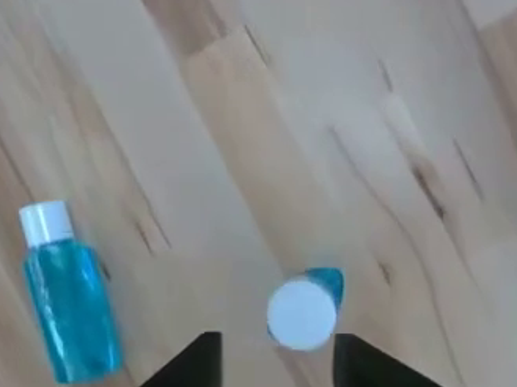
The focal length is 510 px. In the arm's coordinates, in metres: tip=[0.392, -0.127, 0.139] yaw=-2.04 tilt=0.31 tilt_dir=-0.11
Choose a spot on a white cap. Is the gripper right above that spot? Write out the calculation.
White cap: at (46, 222)
Going straight down, the gripper lands at: (281, 310)
Offset right in the image ≈ -0.115 m
Offset up in the image ≈ 0.030 m
Image right, in the arm's axes = (cos(yaw), sin(yaw)) = (cos(-2.04), sin(-2.04)) = (-0.452, -0.892)
Image up, in the arm's axes = (-sin(yaw), cos(yaw)) = (0.892, -0.452)
Move = offset right · image right + offset up · image up = -0.115 · (-0.452, -0.892) + 0.030 · (0.892, -0.452) = (0.079, 0.089) m
New position = tip + move = (0.392, -0.127) + (0.079, 0.089) = (0.471, -0.038) m
Length of the move = √(0.079² + 0.089²) = 0.119 m
Lined up (within 0.02 m)? 0.119 ≥ 0.02, so no
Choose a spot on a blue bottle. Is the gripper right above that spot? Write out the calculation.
Blue bottle: at (66, 285)
Going straight down, the gripper lands at: (281, 310)
Offset right in the image ≈ -0.106 m
Offset up in the image ≈ -0.001 m
Image right, in the arm's axes = (cos(yaw), sin(yaw)) = (cos(-2.04), sin(-2.04)) = (-0.452, -0.892)
Image up, in the arm's axes = (-sin(yaw), cos(yaw)) = (0.892, -0.452)
Move = offset right · image right + offset up · image up = -0.106 · (-0.452, -0.892) + (-0.001) · (0.892, -0.452) = (0.047, 0.095) m
New position = tip + move = (0.392, -0.127) + (0.047, 0.095) = (0.439, -0.032) m
Length of the move = √(0.047² + 0.095²) = 0.106 m
Lined up (within 0.02 m)? 0.106 ≥ 0.02, so no
